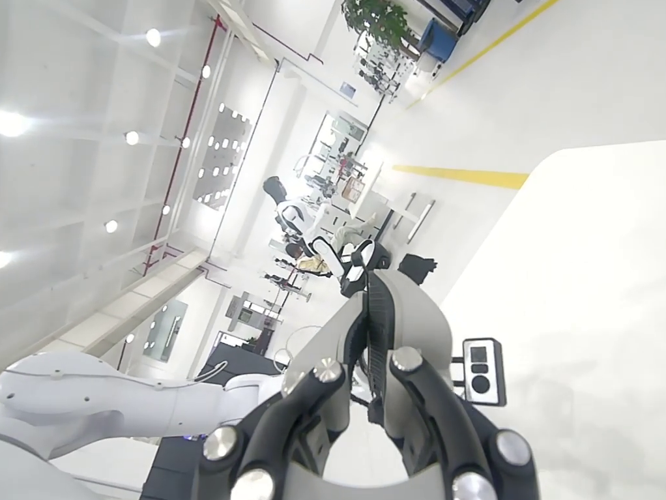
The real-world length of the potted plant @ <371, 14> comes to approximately 129 centimetres.
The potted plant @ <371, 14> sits 452 centimetres from the camera.
